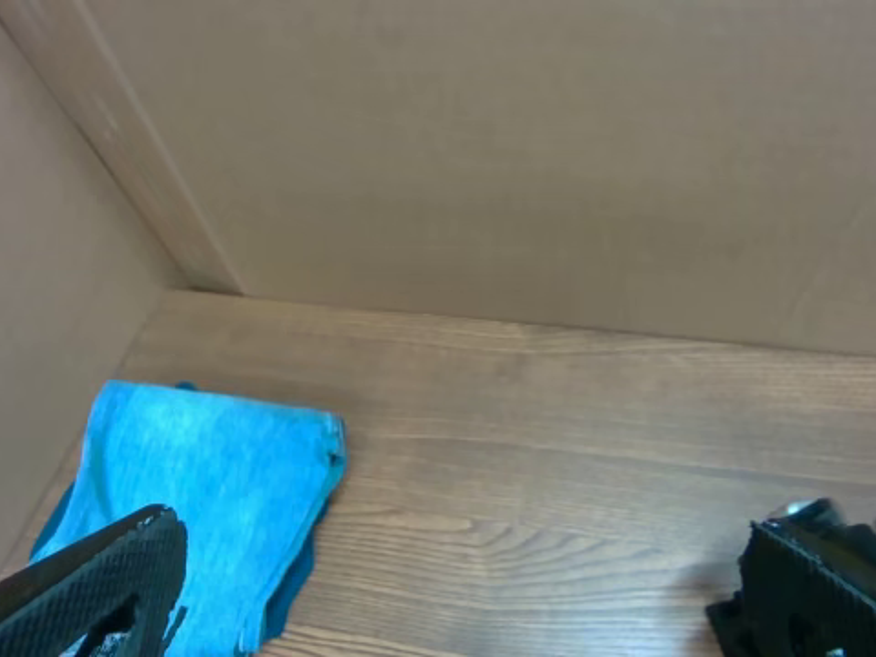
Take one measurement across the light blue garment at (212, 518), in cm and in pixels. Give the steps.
Physical span ≈ 21.7 cm
Endpoints: (81, 466), (298, 553)
Span in pixels = √((298 − 81)² + (553 − 466)²) = 234 px
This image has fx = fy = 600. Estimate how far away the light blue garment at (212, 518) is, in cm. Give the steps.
Distance from the camera = focal length × physical span ÷ span in pixels = 600 × 21.7 ÷ 234 = 55.6 cm
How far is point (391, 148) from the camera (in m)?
0.557
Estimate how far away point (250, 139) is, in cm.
57.5
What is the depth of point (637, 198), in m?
0.560
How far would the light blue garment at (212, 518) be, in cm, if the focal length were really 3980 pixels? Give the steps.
Distance from the camera = focal length × physical span ÷ span in pixels = 3980 × 21.7 ÷ 234 = 369.1 cm
